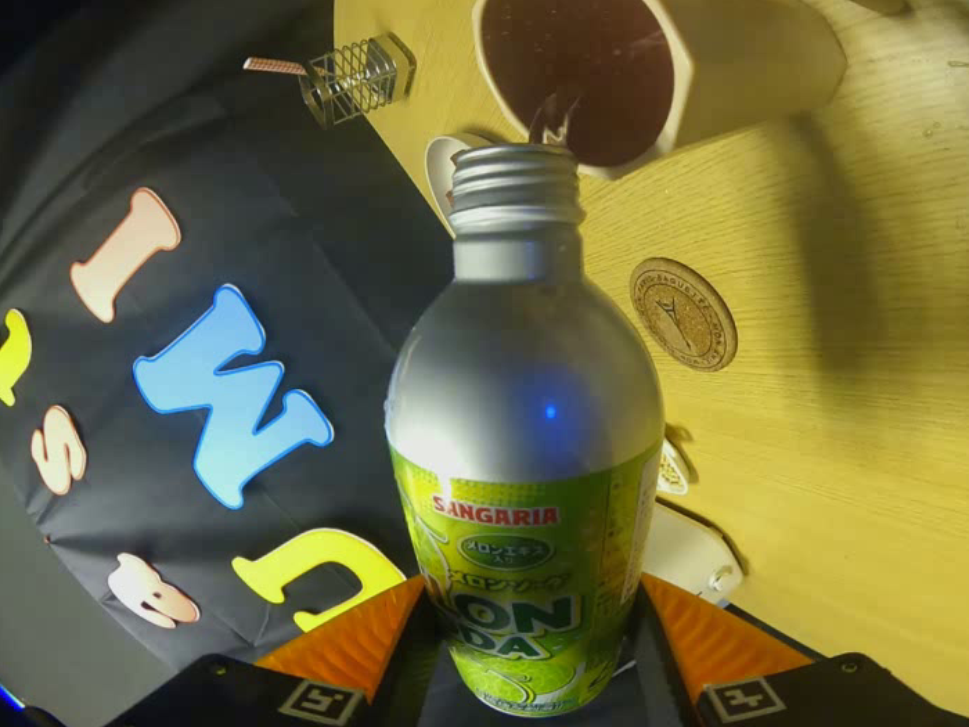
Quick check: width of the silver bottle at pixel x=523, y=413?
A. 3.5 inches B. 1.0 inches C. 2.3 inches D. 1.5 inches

C. 2.3 inches

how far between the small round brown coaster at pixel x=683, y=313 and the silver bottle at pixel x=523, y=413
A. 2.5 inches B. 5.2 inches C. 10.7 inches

C. 10.7 inches

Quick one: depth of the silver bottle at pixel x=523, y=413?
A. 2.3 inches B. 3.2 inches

B. 3.2 inches

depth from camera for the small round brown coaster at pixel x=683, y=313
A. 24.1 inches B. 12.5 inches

B. 12.5 inches

